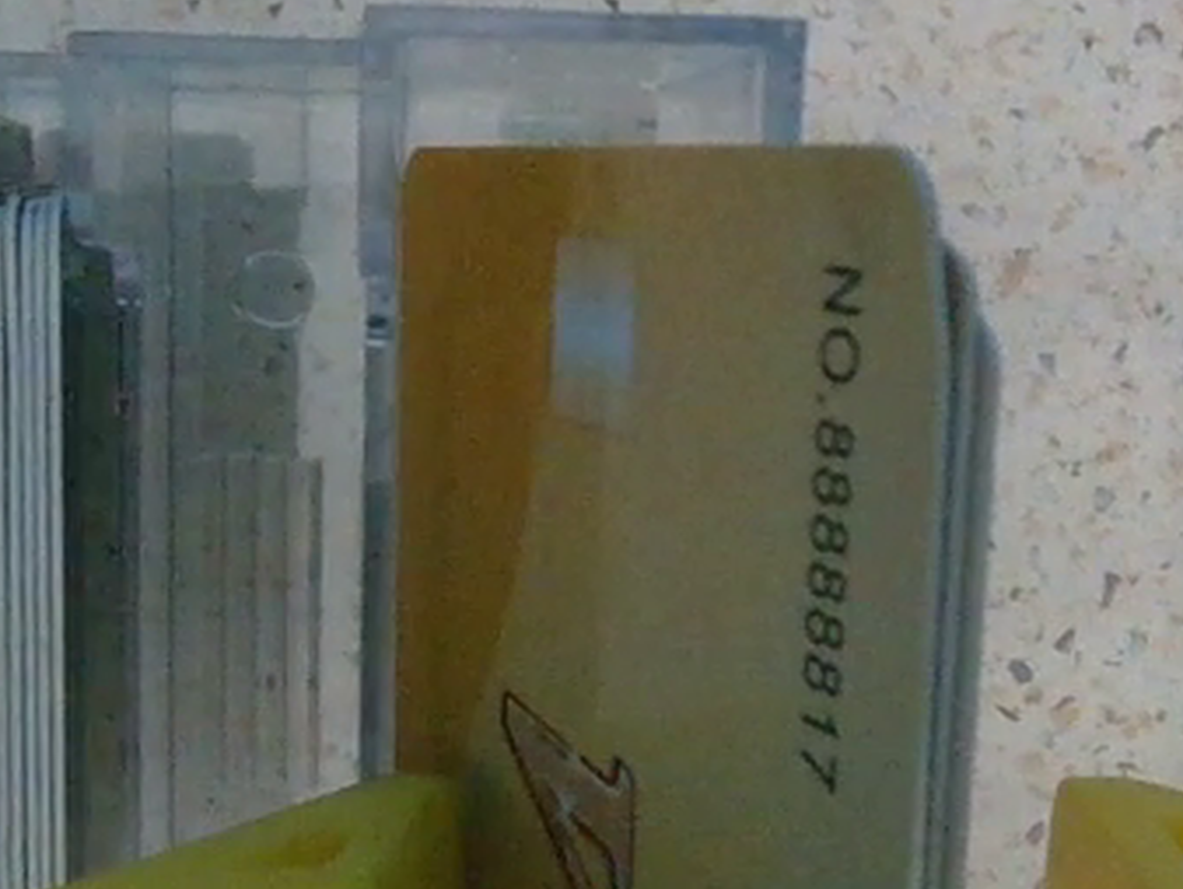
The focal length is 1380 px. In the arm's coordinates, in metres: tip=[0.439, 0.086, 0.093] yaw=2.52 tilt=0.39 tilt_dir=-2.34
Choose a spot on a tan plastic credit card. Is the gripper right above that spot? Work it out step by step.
Tan plastic credit card: pixel (687, 372)
Going straight down, the gripper lands at: (756, 845)
Gap right in the picture ≈ -0.004 m
Gap up in the picture ≈ 0.034 m
Picture right, in the arm's axes = (cos(yaw), sin(yaw)) = (cos(2.52), sin(2.52)) = (-0.813, 0.582)
Picture up, in the arm's axes = (-sin(yaw), cos(yaw)) = (-0.582, -0.813)
Move = gap right * picture right + gap up * picture up = -0.004 * (-0.813, 0.582) + 0.034 * (-0.582, -0.813) = (-0.017, -0.030) m
Target = tip + move = (0.439, 0.086) + (-0.017, -0.030) = (0.422, 0.056) m
Distance to move = sqrt((-0.017)^2 + (-0.030)^2) = 0.034 m
Lined up (within 0.02 m)? 0.034 >= 0.02, so no
